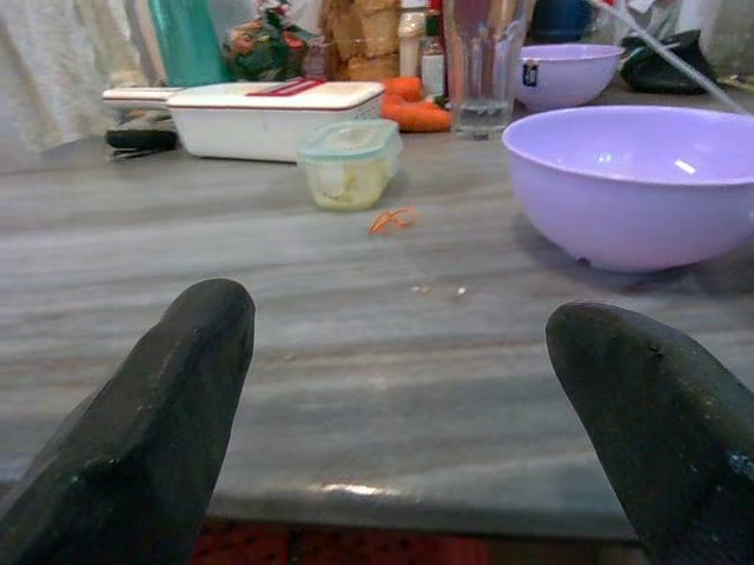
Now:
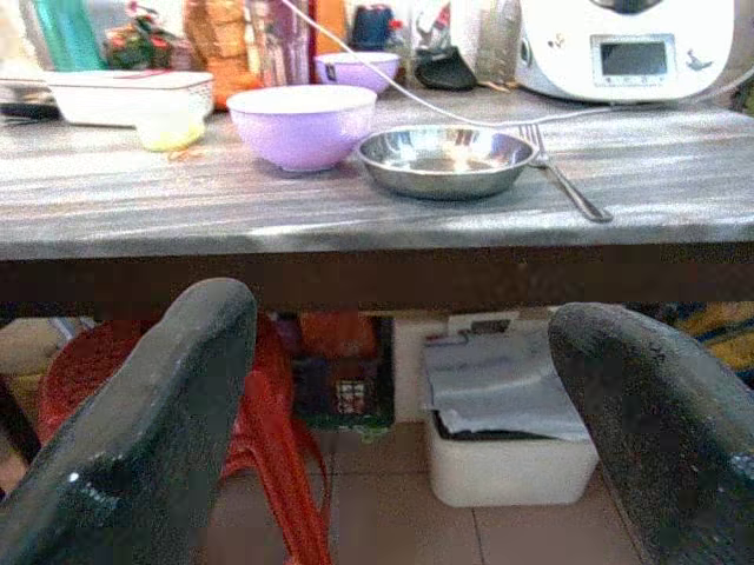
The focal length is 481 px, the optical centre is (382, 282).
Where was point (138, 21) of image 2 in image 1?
[268, 15]
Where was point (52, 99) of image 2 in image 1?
[167, 121]
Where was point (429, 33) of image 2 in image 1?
[646, 14]
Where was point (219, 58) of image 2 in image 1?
[362, 58]
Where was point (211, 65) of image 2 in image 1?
[352, 68]
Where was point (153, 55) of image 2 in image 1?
[285, 59]
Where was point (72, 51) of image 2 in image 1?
[190, 58]
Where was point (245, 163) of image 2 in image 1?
[503, 243]
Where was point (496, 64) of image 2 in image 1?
[732, 52]
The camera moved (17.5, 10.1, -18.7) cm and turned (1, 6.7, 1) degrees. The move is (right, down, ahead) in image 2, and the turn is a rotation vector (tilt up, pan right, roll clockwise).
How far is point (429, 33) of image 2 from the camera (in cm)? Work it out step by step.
Same point in image 1: (646, 14)
Lens distortion: small
Without the rotation = (646, 14) rotated by (-1, -6.7, -1) degrees = (571, 35)
Shift in x = 571 - 429 = 142 px
Pixels from centre = 571 - 382 = 189 px
Depth = (focal length * move right - pixels from centre * move ahead) / shift = (481 * 17.5 - 189 * (-18.7)) / 142 = (8417.5 - (-3534.3)) / 142 = 11951.8 / 142 = 84.2 cm
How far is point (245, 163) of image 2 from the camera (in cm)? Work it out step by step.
Same point in image 1: (503, 243)
Lens distortion: small
Without the rotation = (503, 243) rotated by (-1, -6.7, -1) degrees = (444, 251)
Shift in x = 444 - 245 = 199 px
Pixels from centre = 444 - 382 = 62 px
Depth = (focal length * move right - pixels from centre * move ahead) / shift = (481 * 17.5 - 62 * (-18.7)) / 199 = (8417.5 - (-1159.4)) / 199 = 9576.9 / 199 = 48.1 cm
